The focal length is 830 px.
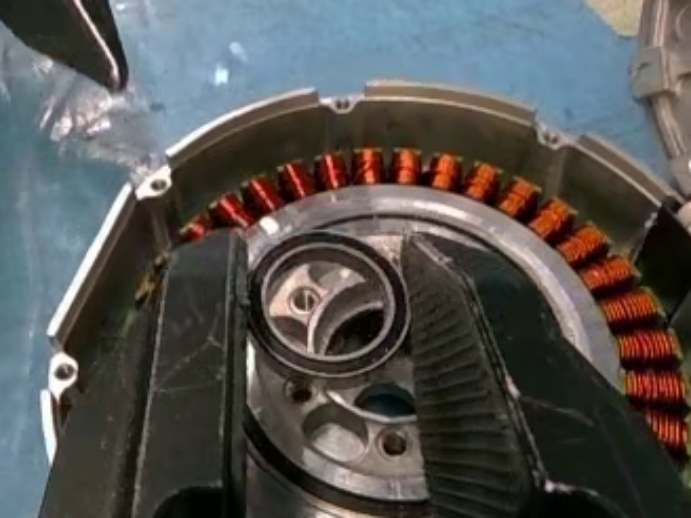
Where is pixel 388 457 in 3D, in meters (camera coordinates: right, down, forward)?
(0.005, 0.023, 0.103)

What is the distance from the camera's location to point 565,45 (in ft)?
0.630

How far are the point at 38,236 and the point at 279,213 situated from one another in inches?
2.88

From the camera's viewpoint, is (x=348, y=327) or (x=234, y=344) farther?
(x=348, y=327)

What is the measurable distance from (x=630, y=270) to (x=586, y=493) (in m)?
0.065

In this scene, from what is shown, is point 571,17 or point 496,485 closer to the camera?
point 496,485

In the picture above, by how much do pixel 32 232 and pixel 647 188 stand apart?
11.7 centimetres

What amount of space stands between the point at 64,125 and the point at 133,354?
12.7 cm

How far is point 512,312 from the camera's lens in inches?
3.24

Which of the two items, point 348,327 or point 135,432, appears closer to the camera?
point 135,432

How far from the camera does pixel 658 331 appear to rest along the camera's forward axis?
118 mm

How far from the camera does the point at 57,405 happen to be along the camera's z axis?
0.107m

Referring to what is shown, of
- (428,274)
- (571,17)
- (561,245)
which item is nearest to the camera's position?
(428,274)

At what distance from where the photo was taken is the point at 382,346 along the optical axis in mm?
109

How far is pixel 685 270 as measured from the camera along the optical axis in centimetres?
12.3

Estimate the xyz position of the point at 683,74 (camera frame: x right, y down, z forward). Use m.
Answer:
(0.049, -0.027, 0.126)

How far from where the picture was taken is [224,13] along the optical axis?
203 mm

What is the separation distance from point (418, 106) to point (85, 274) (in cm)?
5.9

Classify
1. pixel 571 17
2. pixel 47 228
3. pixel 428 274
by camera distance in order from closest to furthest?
pixel 428 274 < pixel 47 228 < pixel 571 17

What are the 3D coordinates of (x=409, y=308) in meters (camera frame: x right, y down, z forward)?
(0.008, 0.006, 0.104)

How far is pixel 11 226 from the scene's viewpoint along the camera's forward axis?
17.0 cm

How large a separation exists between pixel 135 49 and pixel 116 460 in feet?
0.498

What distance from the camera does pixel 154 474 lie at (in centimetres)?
6.3
